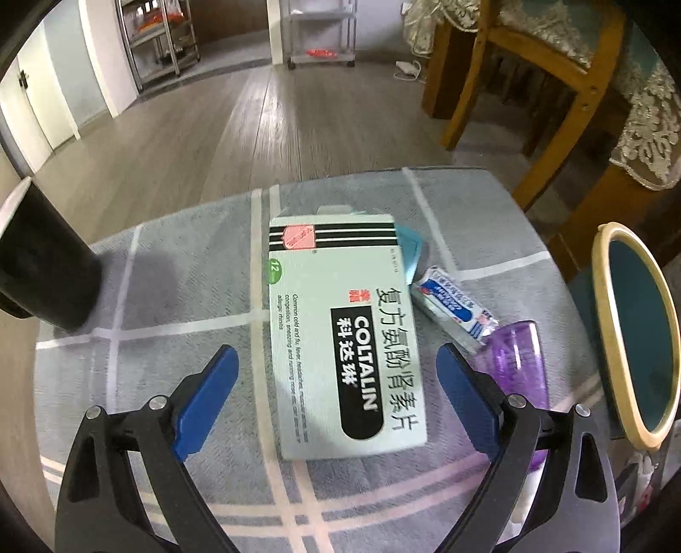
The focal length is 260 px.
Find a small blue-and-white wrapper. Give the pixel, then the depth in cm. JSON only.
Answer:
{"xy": [453, 307], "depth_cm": 14.6}

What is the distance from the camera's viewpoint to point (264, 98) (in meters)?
0.807

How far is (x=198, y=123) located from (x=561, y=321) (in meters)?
1.085

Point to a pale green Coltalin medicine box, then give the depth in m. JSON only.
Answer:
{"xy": [340, 332], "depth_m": 0.121}

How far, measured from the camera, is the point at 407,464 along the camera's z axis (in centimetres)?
11.2

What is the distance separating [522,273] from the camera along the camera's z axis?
16.8 centimetres

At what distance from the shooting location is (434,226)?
0.186 m

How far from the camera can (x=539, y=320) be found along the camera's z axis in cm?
14.8

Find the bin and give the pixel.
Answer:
(639, 332)

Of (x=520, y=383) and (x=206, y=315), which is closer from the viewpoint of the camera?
(x=520, y=383)

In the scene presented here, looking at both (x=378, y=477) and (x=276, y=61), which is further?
(x=276, y=61)

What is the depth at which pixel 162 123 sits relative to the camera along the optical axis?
2.559 ft

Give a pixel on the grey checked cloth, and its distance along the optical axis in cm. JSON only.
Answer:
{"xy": [170, 297], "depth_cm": 15.5}

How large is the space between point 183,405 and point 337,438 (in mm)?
71

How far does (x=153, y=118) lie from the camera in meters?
0.834

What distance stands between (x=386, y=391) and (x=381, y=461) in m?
0.045

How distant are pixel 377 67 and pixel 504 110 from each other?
68.0 centimetres

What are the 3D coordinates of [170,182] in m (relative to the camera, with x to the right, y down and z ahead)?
(-0.449, -0.260, 0.568)

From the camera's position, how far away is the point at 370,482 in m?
0.107

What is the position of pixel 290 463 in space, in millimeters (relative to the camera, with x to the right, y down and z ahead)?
(-25, 98, 113)

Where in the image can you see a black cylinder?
(43, 263)

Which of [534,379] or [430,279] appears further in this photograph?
[430,279]
